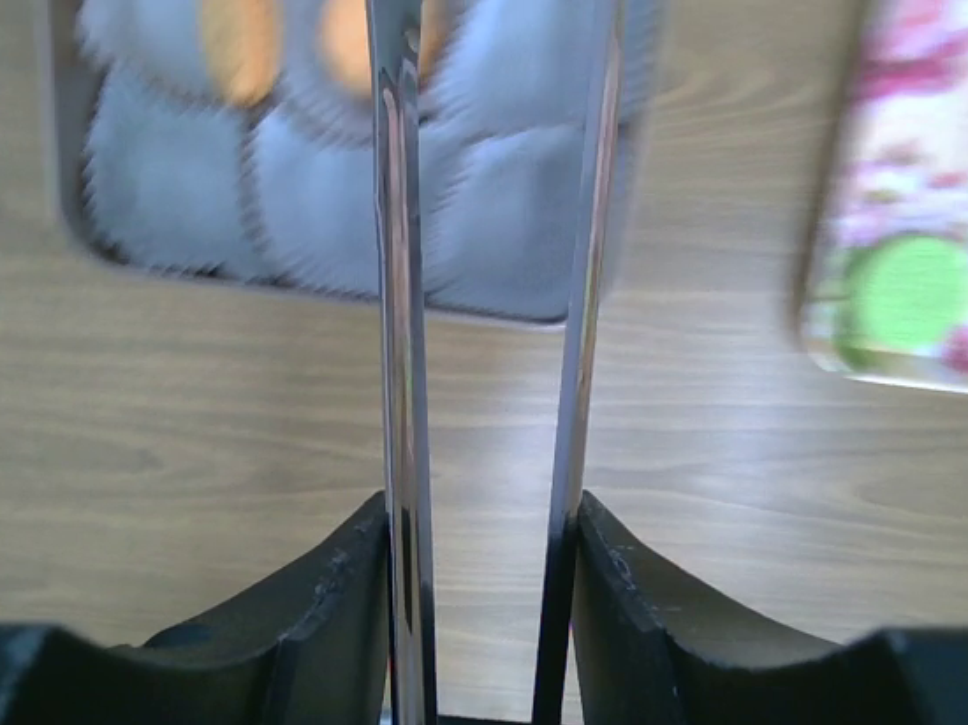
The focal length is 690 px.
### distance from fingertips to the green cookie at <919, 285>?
22 centimetres

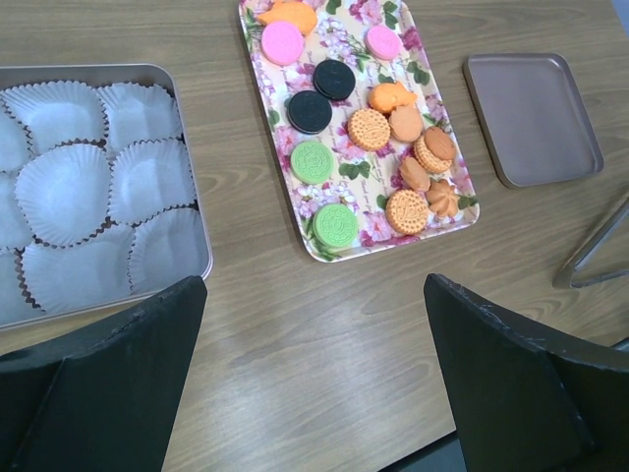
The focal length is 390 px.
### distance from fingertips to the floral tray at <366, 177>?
27 centimetres

